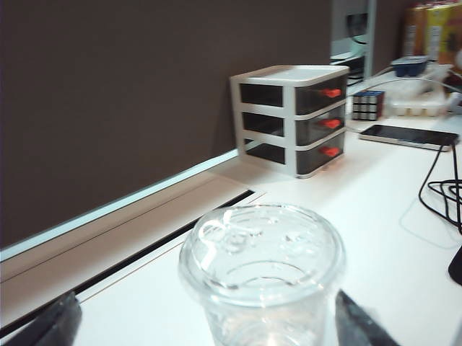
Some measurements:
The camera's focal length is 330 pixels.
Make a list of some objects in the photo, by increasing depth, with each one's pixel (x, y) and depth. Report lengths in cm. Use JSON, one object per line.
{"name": "white drawer organizer", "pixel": [289, 120], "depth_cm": 50.3}
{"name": "black smartphone", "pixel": [431, 140], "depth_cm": 59.5}
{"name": "white egg carton", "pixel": [433, 103], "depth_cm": 73.5}
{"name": "rubik's cube", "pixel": [367, 105], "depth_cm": 75.4}
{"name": "blue plastic container", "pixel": [410, 65], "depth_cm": 77.6}
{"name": "yellow snack package", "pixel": [444, 31], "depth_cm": 84.6}

